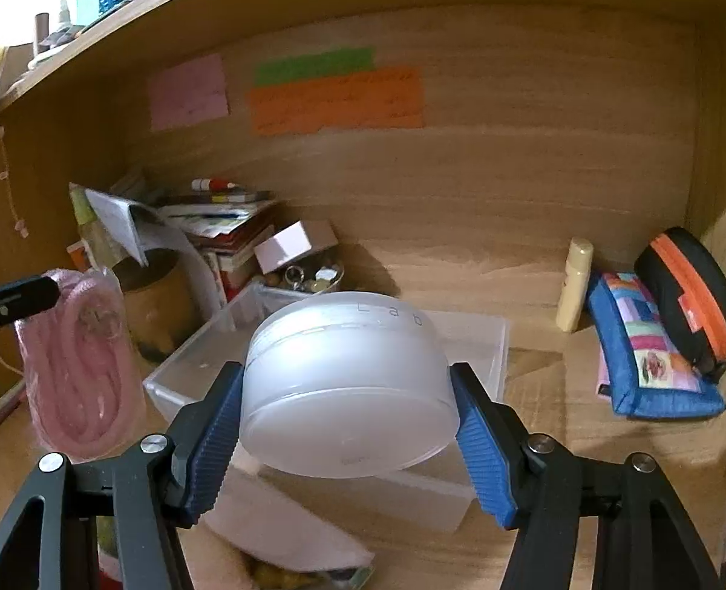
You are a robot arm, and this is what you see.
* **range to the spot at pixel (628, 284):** 31.7 cm
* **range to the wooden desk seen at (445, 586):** 18.1 cm
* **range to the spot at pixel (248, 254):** 41.5 cm
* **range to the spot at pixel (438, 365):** 10.2 cm
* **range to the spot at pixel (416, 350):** 9.9 cm
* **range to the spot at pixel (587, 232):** 36.1 cm
